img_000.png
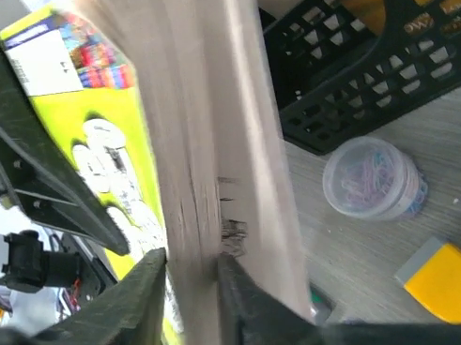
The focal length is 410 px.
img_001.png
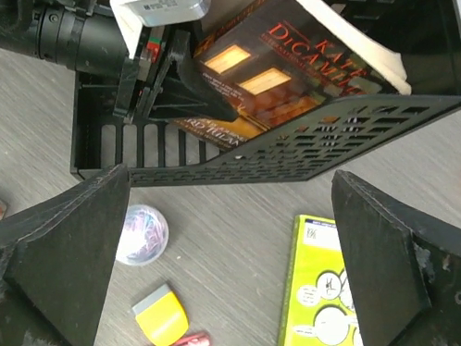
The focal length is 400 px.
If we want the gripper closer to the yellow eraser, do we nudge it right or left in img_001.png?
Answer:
left
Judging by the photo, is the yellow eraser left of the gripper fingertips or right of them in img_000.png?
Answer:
right
